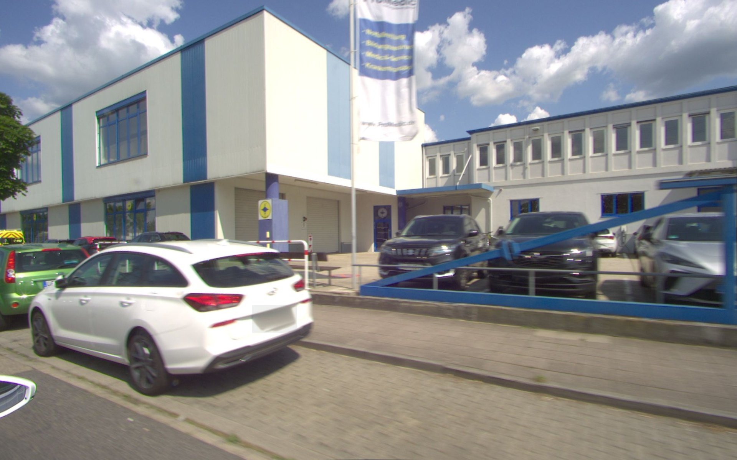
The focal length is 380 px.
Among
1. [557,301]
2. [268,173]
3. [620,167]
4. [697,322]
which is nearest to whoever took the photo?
[697,322]

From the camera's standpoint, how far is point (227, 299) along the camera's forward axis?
363 centimetres

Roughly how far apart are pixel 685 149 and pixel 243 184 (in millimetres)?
22397

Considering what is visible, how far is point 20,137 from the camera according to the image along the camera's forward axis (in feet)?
31.9

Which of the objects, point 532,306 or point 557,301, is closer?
point 532,306

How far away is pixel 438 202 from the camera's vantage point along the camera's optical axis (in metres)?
27.9

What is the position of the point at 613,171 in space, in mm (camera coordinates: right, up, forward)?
(13394, 3454, 20607)

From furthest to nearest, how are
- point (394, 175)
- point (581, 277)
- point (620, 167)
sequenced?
1. point (394, 175)
2. point (620, 167)
3. point (581, 277)

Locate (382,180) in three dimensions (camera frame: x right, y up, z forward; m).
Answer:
(0.84, 3.39, 23.51)

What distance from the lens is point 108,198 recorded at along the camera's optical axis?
24.0m

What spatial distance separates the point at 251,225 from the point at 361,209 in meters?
9.36

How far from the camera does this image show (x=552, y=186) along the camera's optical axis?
2227 cm

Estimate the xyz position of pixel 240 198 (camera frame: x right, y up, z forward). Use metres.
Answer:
(-6.60, 1.92, 19.43)

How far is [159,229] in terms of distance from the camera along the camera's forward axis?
20.8 m

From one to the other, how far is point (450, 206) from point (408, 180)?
147 inches

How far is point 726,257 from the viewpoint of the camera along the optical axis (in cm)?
463

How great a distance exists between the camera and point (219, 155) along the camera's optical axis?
1736 cm

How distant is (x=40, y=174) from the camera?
1178 inches

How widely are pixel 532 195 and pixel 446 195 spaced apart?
17.4ft

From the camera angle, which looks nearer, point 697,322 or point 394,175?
point 697,322

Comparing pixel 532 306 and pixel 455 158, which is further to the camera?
pixel 455 158

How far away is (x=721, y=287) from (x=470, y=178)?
22418 mm

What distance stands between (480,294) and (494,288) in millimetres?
524
